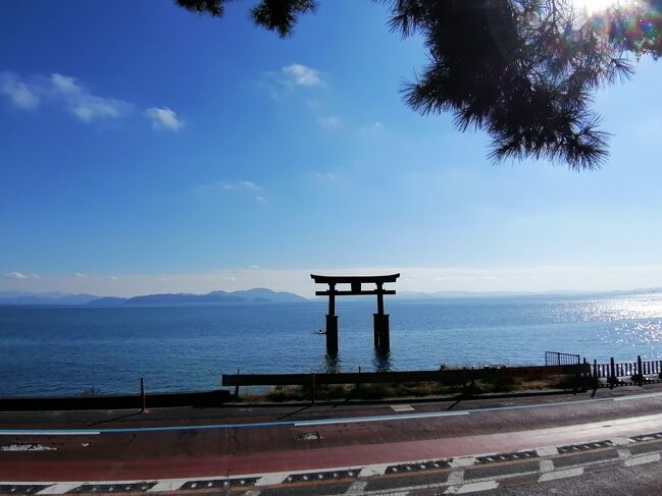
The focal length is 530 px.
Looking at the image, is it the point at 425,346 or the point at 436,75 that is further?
the point at 425,346

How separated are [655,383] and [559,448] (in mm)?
11536

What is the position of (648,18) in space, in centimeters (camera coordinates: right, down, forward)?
(257, -186, 432)

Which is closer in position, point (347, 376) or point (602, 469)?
point (602, 469)

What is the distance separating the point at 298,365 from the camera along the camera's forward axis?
1691 inches

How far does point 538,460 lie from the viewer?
9597mm

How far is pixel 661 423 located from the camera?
1255 cm

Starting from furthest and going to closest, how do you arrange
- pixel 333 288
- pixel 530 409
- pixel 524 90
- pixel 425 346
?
1. pixel 425 346
2. pixel 333 288
3. pixel 530 409
4. pixel 524 90

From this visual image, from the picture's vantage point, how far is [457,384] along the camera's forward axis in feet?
61.1

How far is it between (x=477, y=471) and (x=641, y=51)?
705cm

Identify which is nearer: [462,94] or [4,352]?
[462,94]

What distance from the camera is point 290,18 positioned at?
22.1 ft

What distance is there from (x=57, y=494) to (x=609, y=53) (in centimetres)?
935

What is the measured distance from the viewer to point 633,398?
1595 cm

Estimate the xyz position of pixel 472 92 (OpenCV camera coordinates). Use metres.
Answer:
(1.34, -1.48, 5.05)

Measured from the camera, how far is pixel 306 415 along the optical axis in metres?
13.8

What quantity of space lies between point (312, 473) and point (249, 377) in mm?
7868

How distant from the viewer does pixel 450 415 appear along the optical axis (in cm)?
1367

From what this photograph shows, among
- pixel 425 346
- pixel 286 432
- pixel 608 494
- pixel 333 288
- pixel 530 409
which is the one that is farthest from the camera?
pixel 425 346

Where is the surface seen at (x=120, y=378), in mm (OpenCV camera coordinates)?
(-14957, 9299, 37920)

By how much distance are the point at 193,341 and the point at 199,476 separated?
65.6 metres

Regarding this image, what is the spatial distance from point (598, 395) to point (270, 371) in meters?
26.0

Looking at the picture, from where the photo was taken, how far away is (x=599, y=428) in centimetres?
1213
